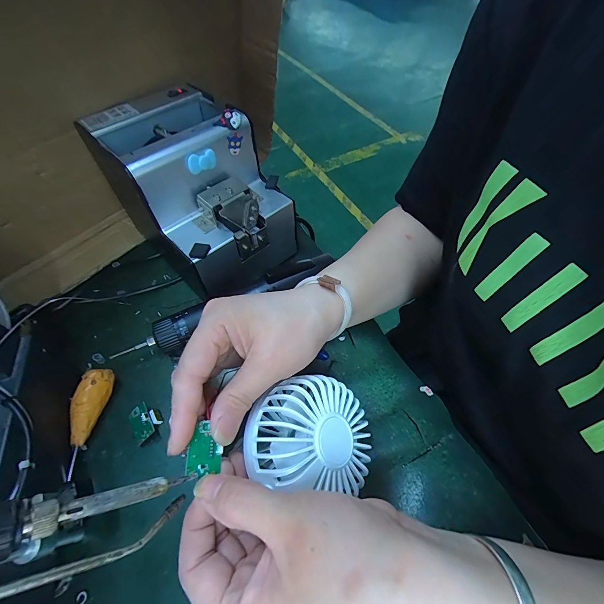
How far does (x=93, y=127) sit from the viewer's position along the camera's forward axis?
0.937ft

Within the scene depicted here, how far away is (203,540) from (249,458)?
45mm

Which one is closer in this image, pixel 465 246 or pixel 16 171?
pixel 465 246

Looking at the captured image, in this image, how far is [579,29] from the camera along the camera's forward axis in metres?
0.157

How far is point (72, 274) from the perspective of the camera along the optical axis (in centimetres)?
36.9

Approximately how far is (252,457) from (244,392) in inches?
1.58

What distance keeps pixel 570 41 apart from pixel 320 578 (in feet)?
0.946

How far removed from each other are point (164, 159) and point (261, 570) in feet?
0.969

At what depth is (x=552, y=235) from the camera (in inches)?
7.01

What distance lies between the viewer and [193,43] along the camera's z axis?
1.276 ft

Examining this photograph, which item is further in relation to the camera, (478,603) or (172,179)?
(172,179)

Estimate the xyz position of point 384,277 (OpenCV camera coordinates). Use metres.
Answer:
(0.074, -0.022, 0.278)

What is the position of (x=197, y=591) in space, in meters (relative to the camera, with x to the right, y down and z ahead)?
(-0.050, 0.139, 0.149)

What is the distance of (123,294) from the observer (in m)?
0.353

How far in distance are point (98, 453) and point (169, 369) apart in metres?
0.086

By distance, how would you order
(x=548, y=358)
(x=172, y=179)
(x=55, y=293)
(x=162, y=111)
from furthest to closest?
(x=55, y=293)
(x=162, y=111)
(x=172, y=179)
(x=548, y=358)

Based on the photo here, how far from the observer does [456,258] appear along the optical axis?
0.236 meters

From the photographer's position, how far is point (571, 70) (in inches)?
6.45

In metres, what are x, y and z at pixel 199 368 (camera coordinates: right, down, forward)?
(-0.062, 0.040, 0.187)

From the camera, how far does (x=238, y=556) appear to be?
0.570 feet

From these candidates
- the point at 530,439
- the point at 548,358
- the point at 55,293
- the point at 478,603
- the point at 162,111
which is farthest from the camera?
the point at 55,293

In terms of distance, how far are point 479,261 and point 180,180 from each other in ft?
0.851
